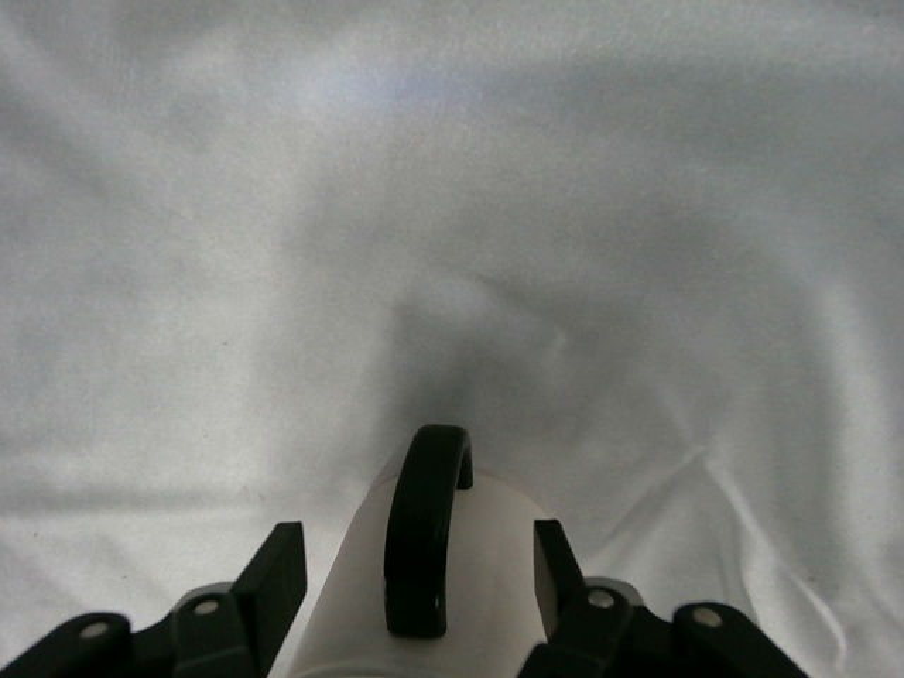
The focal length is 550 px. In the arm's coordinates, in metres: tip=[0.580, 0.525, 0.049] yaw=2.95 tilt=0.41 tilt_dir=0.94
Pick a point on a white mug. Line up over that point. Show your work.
White mug: at (424, 593)
Spot straight below the gripper: (419, 540)
Error right in the image ≈ 0.010 m
Error up in the image ≈ 0.019 m, after correcting for the viewing angle (in raw pixels, the point is below the landing spot)
Image right, in the arm's axes = (cos(yaw), sin(yaw)) = (cos(2.95), sin(2.95)) = (-0.982, 0.190)
Image up, in the arm's axes = (-sin(yaw), cos(yaw)) = (-0.190, -0.982)
Move = error right × image right + error up × image up = 0.010 × (-0.982, 0.190) + 0.019 × (-0.190, -0.982) = (-0.013, -0.017) m
Target = tip + move = (0.580, 0.525) + (-0.013, -0.017) = (0.567, 0.508) m
Distance to move = √((-0.013)² + (-0.017)²) = 0.021 m
Lined up before moving (within 0.02 m)? 0.021 ≥ 0.02, so no
